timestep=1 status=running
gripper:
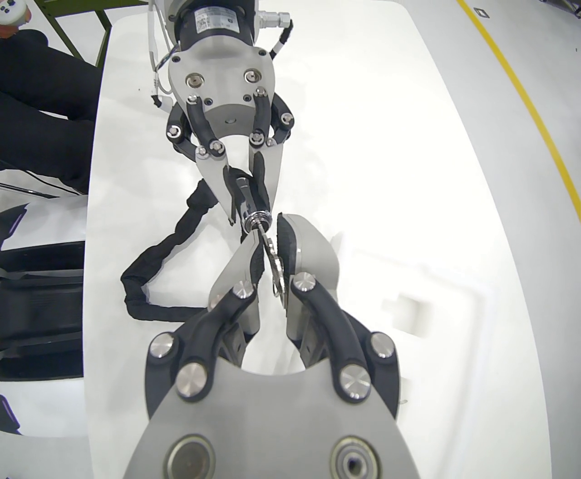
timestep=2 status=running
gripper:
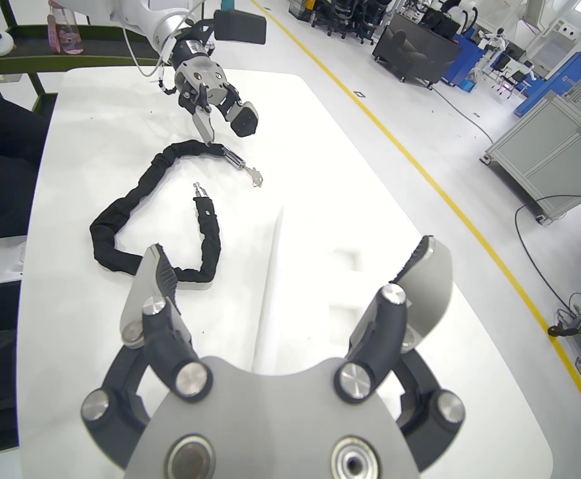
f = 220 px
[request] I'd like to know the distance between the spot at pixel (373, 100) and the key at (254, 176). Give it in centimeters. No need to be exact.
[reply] Measured point to point, the spot at pixel (373, 100) and the key at (254, 176) are 255 cm apart.
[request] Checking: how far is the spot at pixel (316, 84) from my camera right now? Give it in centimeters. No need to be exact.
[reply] The camera's distance to the spot at pixel (316, 84) comes out to 215 cm.
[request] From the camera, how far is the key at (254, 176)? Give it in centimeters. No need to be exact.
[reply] The camera sees the key at (254, 176) at a depth of 39 cm.
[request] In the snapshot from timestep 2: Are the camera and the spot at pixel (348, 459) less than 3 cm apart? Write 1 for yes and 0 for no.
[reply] 0
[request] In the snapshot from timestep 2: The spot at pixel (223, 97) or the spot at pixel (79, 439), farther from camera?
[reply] Of the spot at pixel (223, 97) and the spot at pixel (79, 439), the one farther from the camera is the spot at pixel (223, 97).
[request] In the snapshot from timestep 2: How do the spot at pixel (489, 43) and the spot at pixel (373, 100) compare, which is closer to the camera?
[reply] Measured from the camera, the closer of the spot at pixel (489, 43) and the spot at pixel (373, 100) is the spot at pixel (373, 100).
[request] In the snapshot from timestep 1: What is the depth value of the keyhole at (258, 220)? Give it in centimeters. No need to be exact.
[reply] The estimated depth of the keyhole at (258, 220) from the camera is 13 cm.
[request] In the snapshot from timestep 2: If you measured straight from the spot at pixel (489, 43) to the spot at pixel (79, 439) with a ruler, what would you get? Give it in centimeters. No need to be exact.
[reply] distance from the spot at pixel (489, 43) to the spot at pixel (79, 439) is roughly 681 cm
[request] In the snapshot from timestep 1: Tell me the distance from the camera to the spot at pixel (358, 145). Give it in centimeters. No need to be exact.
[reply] Judging by eye, the spot at pixel (358, 145) is 33 cm from the camera.
